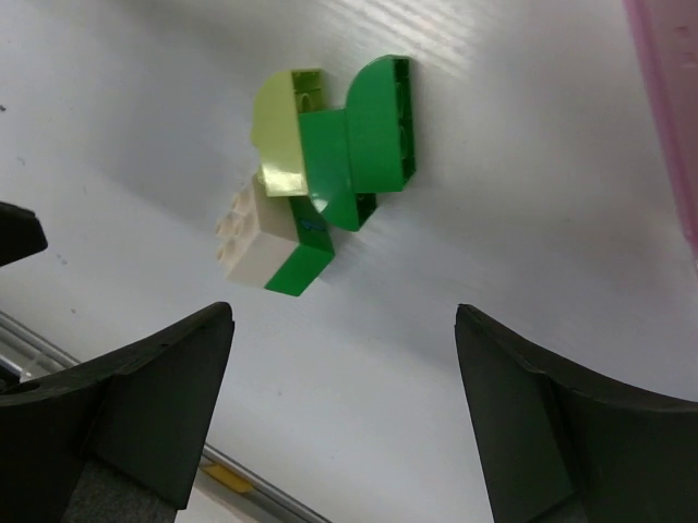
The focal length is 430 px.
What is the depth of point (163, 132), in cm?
21.5
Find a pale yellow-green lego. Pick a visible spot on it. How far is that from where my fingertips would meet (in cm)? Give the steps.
Where the fingertips would meet: pixel (341, 313), depth ≈ 14.9 cm
Pale yellow-green lego: pixel (289, 93), depth ≈ 15.7 cm
Forward = object depth − fingertip depth = 15.7 − 14.9 = 0.8 cm
Right of the fingertips ≈ -2.0 cm
Down from the fingertips ≈ -8.0 cm
Straight-line distance = √(forward² + right² + down²) = √(0.8² + (-2.0)² + (-8.0)²) = 8.3 cm
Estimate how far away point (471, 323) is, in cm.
12.8
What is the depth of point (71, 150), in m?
0.237
